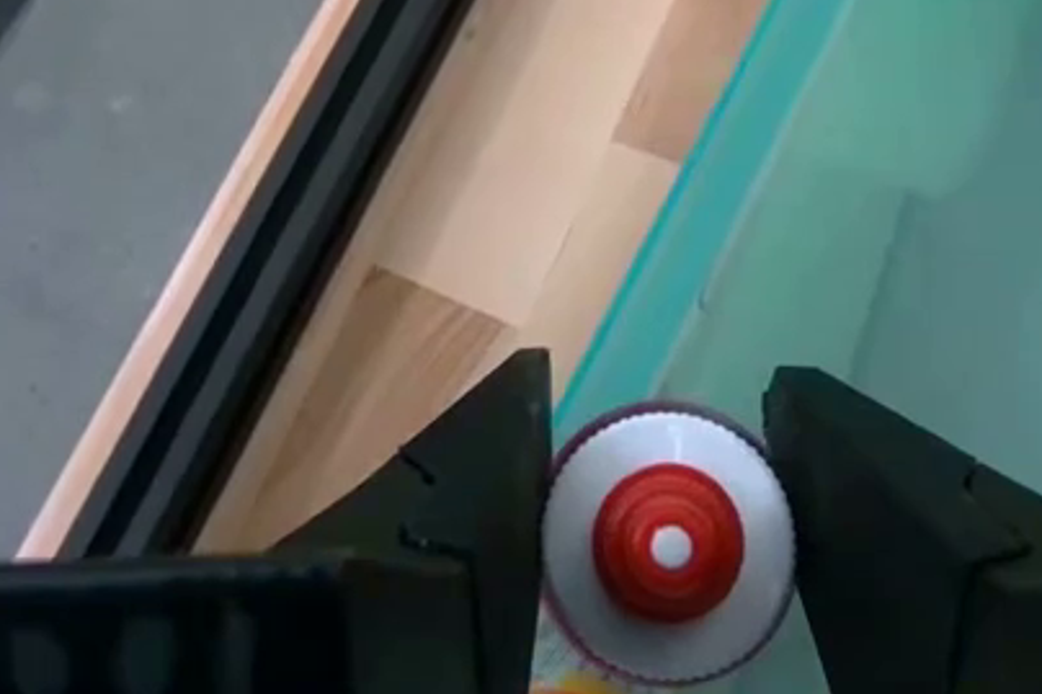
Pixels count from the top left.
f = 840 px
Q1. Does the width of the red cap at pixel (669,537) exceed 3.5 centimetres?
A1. no

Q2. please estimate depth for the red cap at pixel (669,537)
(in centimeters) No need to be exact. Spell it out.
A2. eight centimetres

